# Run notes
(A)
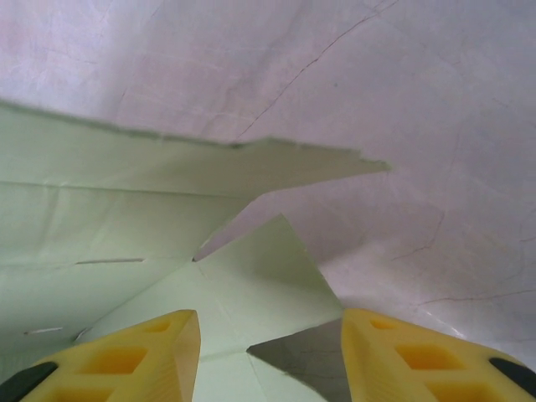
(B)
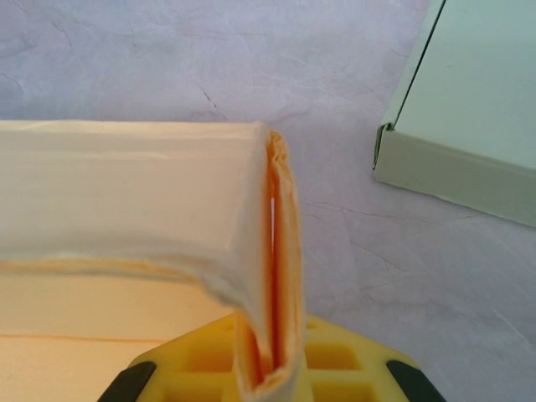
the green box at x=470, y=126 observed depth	4.8 in
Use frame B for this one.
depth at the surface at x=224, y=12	9.8 in
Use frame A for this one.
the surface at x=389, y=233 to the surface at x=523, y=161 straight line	1.6 in
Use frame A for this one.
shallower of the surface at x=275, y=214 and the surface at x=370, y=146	the surface at x=370, y=146
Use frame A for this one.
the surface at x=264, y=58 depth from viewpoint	4.9 in
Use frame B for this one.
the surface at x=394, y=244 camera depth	6.0 in
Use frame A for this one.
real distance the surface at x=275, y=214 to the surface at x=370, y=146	1.7 in
